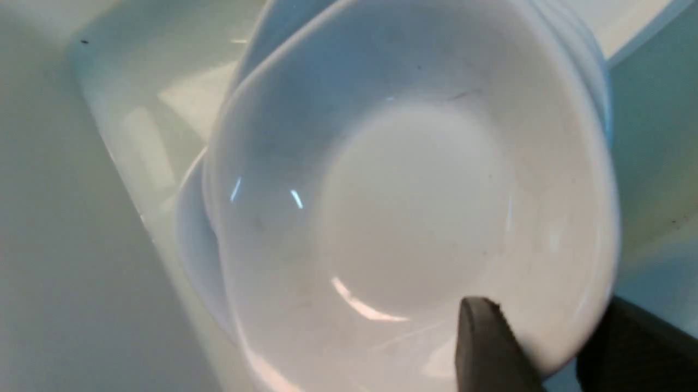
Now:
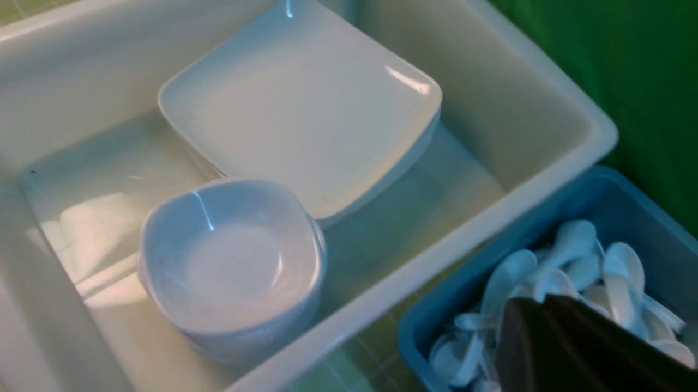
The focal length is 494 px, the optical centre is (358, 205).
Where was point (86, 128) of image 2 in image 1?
out of view
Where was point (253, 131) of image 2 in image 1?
out of view
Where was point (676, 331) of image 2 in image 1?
out of view
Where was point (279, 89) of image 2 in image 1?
out of view
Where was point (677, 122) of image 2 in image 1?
out of view
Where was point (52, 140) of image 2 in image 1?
out of view
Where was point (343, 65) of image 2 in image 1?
out of view
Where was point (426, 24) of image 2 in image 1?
out of view
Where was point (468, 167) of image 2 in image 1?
out of view
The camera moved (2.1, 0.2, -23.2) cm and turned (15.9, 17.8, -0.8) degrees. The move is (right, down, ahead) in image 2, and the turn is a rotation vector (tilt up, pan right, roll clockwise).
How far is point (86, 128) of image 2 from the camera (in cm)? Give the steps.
Match in image 1: out of view, so can't triangulate
Depth by eye ≈ 51.0 cm
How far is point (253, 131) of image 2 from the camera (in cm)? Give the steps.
Match in image 1: out of view, so can't triangulate
Depth by eye ≈ 52.7 cm
